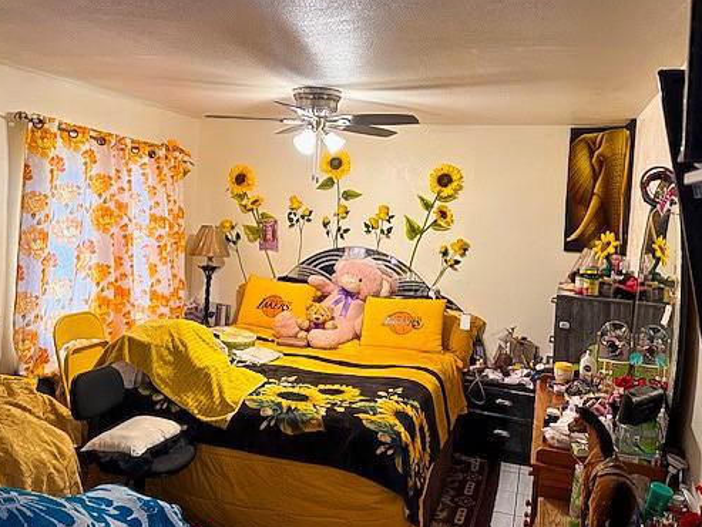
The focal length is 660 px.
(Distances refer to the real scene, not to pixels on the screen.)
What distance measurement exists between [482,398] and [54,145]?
10.2ft

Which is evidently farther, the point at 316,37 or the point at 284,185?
the point at 284,185

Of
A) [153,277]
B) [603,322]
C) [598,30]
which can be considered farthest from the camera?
[153,277]

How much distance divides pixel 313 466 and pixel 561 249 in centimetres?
260

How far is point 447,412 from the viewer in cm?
396

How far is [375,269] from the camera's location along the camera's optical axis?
501 cm

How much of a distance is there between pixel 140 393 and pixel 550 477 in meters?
2.00

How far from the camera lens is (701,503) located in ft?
6.07

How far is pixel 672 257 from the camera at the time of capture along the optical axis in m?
2.62

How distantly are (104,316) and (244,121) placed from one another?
1959 millimetres

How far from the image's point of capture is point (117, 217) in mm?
4309

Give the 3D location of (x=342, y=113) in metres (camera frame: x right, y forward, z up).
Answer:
(-0.06, 4.37, 1.00)

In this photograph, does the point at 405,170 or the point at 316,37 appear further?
the point at 405,170

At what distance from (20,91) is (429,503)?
10.3ft

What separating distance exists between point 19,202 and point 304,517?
232cm

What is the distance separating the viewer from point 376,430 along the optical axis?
2963 millimetres

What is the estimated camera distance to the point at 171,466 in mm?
2854

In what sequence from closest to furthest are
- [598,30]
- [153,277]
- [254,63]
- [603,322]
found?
[598,30]
[254,63]
[603,322]
[153,277]

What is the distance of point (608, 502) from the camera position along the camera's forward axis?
1.46 m

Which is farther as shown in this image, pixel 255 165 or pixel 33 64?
pixel 255 165

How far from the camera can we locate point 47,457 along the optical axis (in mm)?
2446

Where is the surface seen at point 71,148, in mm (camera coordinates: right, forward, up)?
(-1679, 3890, 689)

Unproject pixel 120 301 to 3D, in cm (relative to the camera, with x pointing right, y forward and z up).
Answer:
(-155, 439, -25)
